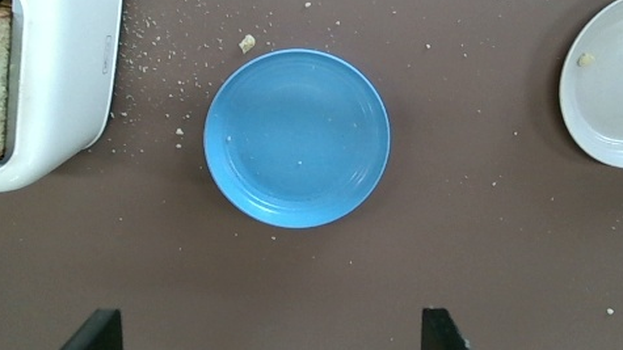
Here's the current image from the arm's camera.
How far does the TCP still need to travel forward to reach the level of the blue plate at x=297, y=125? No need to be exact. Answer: 0.40 m
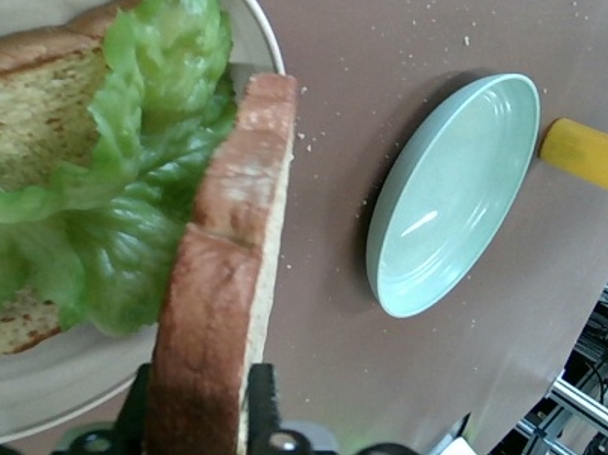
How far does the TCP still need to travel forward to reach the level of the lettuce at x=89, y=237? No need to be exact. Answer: 0.04 m
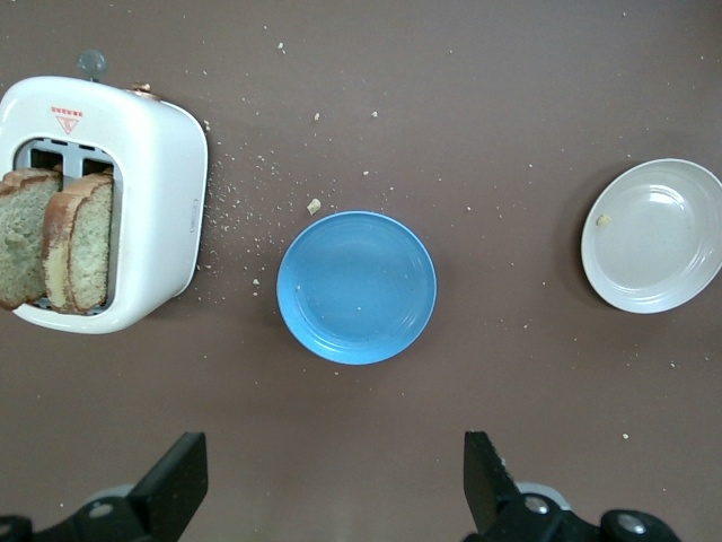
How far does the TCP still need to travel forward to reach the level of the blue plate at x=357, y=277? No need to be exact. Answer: 0.40 m
